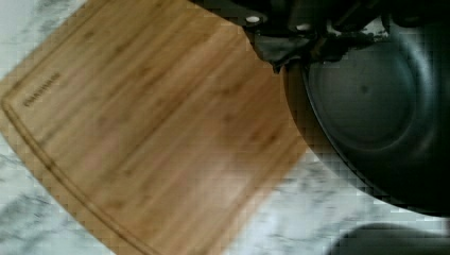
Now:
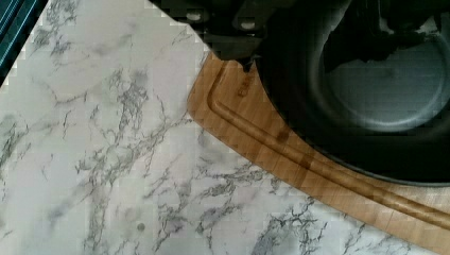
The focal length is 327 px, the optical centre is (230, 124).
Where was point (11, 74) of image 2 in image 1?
out of view
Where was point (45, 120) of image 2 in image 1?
out of view
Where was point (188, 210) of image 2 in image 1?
out of view
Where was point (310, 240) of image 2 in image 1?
[38, 214]
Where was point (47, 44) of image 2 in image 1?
out of view
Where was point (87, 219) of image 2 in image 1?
out of view
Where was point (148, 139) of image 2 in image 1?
out of view
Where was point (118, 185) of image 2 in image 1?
out of view
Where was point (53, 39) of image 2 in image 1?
out of view
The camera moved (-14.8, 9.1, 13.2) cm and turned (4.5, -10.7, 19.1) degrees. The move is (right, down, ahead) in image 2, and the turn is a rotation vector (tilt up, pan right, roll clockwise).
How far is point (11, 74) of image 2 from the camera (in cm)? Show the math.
Match in image 1: out of view, so can't triangulate
Estimated depth ~ 33.0 cm
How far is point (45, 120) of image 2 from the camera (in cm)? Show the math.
Match in image 1: out of view, so can't triangulate
Estimated depth ~ 30.9 cm
